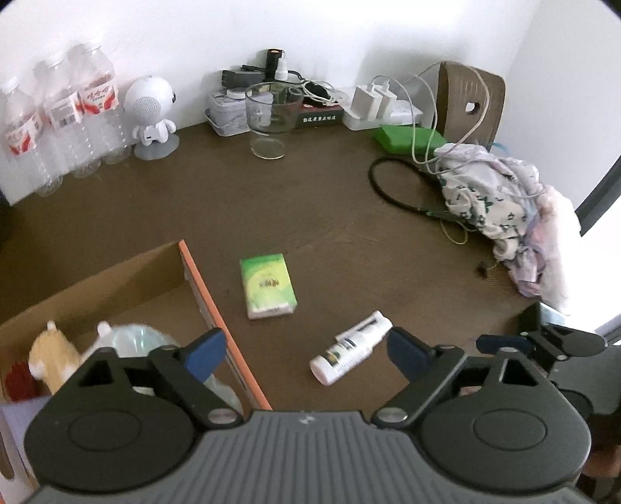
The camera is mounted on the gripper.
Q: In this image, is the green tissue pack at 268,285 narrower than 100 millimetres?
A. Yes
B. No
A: A. Yes
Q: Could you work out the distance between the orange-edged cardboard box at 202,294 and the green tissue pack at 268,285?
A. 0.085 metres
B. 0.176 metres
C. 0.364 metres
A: A. 0.085 metres
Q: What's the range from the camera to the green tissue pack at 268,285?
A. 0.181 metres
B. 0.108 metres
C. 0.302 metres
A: C. 0.302 metres
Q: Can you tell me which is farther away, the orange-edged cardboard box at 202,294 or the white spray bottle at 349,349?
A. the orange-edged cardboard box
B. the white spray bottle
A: B. the white spray bottle
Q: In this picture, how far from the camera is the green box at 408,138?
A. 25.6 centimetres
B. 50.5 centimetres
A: B. 50.5 centimetres
